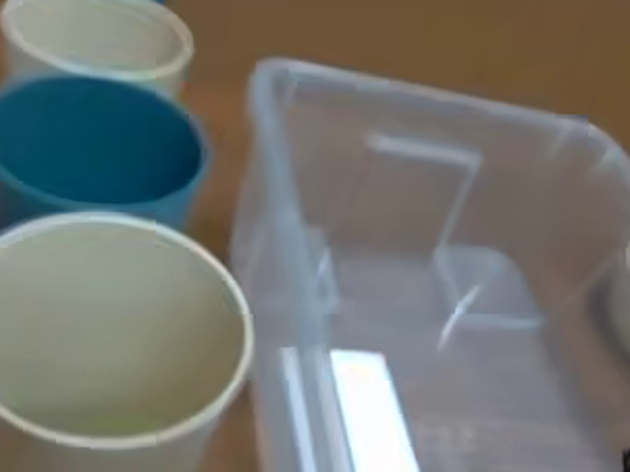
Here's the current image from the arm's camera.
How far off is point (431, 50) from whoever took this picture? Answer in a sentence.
Along the camera's viewing axis, point (431, 50) is 68.0 centimetres out.
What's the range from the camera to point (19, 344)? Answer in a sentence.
From where the picture was taken, point (19, 344) is about 23.7 centimetres away.
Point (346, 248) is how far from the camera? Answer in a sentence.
The range from the camera to point (346, 248) is 51.9 centimetres.
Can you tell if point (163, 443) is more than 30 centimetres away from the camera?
No.
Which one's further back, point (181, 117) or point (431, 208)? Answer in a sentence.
In this photo, of point (181, 117) and point (431, 208), the more distant one is point (431, 208).
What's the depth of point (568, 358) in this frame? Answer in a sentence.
Point (568, 358) sits 50.7 centimetres from the camera.
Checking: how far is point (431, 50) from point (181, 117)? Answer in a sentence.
Taking depth into account, point (431, 50) and point (181, 117) are 44.2 centimetres apart.
